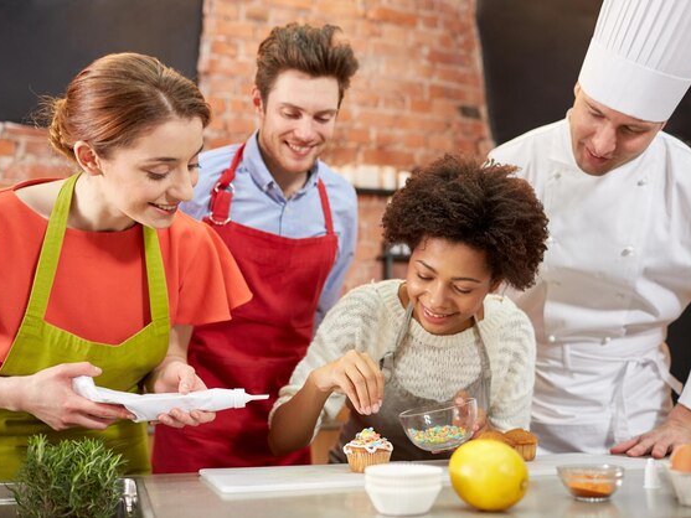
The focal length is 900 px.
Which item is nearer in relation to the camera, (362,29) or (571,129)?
(571,129)

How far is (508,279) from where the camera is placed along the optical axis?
2.01 meters

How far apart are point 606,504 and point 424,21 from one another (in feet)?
13.5

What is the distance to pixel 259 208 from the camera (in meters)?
2.49

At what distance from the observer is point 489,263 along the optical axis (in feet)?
6.43

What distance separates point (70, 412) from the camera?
1548 mm

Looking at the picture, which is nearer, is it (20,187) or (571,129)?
(20,187)

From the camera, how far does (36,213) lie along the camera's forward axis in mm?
1724

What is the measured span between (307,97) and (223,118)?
220cm

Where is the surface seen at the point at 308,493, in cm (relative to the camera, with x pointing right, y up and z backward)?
(-6, -37, -140)

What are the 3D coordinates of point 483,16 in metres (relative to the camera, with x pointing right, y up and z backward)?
(0.78, 1.37, -5.09)

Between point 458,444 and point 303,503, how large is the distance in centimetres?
43

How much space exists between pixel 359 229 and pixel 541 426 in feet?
8.62

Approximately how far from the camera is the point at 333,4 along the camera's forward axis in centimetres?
483

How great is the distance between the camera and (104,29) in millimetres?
4197

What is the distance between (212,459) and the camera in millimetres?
2293

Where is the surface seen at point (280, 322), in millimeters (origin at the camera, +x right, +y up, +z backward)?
(-176, -174, -2465)

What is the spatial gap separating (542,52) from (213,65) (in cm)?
163

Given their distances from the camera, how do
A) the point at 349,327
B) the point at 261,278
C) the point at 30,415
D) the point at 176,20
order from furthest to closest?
the point at 176,20, the point at 261,278, the point at 349,327, the point at 30,415

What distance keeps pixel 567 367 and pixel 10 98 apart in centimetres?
290

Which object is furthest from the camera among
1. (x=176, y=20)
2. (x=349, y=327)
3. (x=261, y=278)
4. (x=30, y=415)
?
(x=176, y=20)

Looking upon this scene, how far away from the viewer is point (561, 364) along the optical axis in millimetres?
2293

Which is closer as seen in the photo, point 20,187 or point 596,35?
point 20,187
